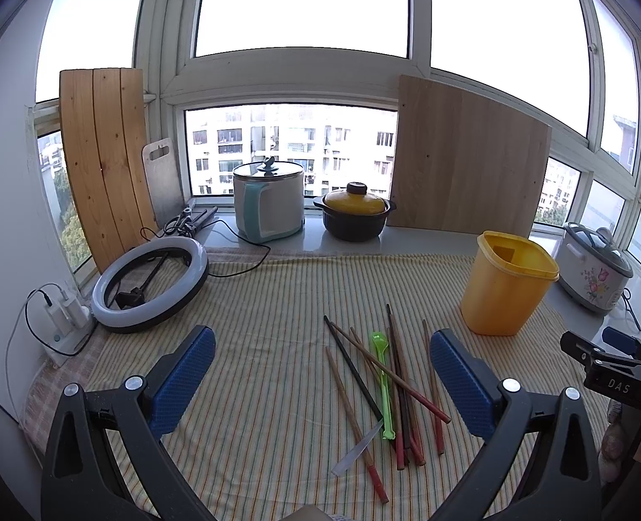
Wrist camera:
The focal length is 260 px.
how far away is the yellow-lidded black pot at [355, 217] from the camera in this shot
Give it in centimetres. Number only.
55.3

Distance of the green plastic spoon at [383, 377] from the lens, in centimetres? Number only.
29.0

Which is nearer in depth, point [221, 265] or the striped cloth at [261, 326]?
striped cloth at [261, 326]

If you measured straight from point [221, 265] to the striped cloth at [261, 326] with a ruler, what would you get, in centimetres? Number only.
17.3

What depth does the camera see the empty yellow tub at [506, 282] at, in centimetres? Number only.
29.0

